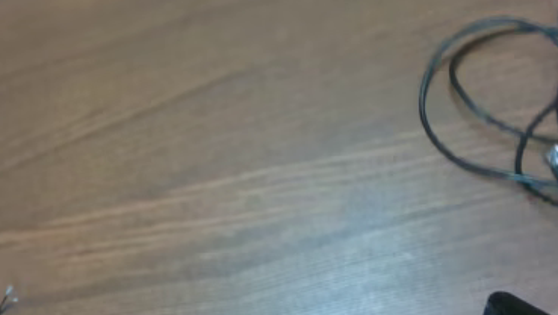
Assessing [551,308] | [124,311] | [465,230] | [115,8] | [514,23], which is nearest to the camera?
[551,308]

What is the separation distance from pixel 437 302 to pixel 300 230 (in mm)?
121

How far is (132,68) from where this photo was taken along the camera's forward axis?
55.0 cm

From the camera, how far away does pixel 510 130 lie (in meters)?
0.433

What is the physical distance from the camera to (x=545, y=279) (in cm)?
38.1

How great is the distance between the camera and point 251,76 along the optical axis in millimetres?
511

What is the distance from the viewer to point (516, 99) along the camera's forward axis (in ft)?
1.455

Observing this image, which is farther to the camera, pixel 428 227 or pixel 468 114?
pixel 468 114

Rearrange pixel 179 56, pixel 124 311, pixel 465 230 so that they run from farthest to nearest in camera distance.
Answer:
pixel 179 56, pixel 124 311, pixel 465 230

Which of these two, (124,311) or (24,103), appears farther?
(24,103)

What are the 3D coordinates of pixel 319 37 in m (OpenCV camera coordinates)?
(0.042, -0.127, 0.515)

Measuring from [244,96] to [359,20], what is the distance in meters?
0.144

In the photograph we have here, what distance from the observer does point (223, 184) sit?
0.466m

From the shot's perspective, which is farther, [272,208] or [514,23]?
[514,23]

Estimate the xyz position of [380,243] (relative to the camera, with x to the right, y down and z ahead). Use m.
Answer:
(0.083, 0.070, 0.415)

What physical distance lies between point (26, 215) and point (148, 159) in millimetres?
143

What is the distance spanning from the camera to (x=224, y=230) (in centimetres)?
44.6

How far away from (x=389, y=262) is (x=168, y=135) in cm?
24.8

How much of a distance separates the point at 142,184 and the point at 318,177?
0.572ft

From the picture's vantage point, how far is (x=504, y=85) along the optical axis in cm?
45.1

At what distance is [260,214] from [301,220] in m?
0.038

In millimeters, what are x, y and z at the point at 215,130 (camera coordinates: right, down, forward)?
(-65, -27, 491)

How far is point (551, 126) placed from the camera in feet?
1.404
